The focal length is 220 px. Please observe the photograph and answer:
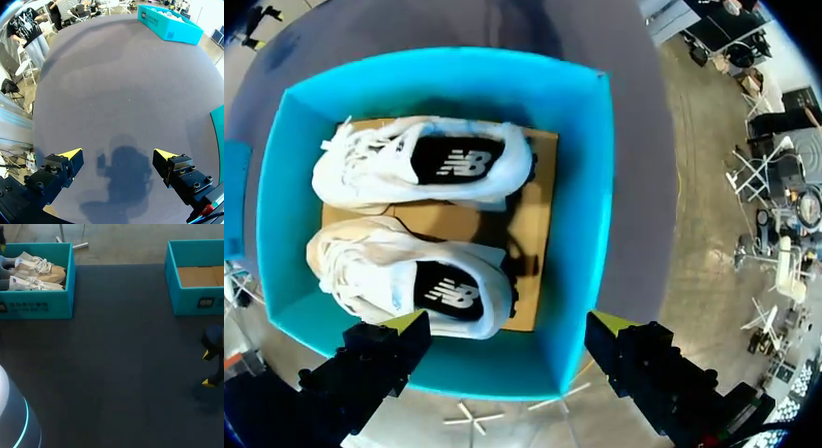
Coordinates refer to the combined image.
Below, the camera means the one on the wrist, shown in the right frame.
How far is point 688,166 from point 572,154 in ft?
5.132

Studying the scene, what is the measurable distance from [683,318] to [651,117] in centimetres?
170.3

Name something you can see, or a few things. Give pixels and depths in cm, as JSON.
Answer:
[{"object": "box", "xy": [588, 216], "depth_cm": 17.5}]

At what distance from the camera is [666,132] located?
0.319 metres

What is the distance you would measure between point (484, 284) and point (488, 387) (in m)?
0.103

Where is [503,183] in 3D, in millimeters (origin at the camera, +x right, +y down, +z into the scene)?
(-16, -34, 179)

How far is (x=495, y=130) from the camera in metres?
0.178

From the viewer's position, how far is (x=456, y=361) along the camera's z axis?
0.189 meters

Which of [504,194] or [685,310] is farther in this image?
[685,310]

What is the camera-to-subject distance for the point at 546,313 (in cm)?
24.7

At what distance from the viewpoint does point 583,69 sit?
146mm

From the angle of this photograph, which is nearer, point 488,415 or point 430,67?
point 430,67

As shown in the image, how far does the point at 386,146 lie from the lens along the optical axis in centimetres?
16.1

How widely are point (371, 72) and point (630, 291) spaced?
453 mm

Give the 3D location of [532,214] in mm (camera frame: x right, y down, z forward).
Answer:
(13, -13, 282)

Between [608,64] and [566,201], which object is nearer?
[566,201]

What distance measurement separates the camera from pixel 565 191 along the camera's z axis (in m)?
0.242

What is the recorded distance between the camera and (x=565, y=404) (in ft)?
3.739
